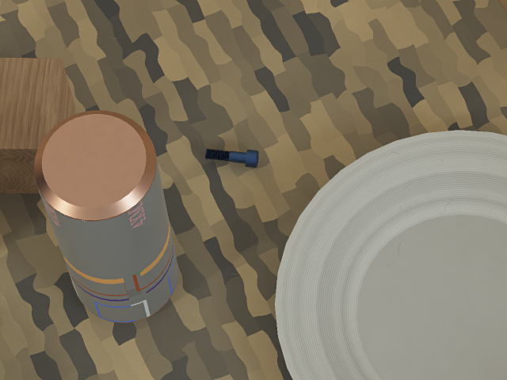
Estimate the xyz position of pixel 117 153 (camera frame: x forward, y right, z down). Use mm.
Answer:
(648, -58, -15)

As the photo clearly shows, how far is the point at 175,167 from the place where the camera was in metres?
0.794

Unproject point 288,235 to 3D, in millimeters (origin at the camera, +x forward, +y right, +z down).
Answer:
(775, 18, 23)

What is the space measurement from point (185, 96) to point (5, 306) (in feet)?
0.490

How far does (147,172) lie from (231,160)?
5.80 inches

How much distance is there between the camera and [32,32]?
83.2cm

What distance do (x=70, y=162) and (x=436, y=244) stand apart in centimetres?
21.3

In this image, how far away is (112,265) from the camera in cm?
68.5

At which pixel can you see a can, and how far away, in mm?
(108, 214), 639 mm

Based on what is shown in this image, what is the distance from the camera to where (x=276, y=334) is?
0.753 metres

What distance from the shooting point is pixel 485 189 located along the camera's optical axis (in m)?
0.773

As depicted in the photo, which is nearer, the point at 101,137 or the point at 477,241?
the point at 101,137

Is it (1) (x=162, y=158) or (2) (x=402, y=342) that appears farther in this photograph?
(1) (x=162, y=158)

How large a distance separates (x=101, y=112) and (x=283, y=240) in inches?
6.07

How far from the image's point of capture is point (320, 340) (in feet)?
2.419

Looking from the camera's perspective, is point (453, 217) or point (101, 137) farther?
point (453, 217)

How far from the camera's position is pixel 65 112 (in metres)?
0.779

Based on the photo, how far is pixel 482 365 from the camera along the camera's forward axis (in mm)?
739
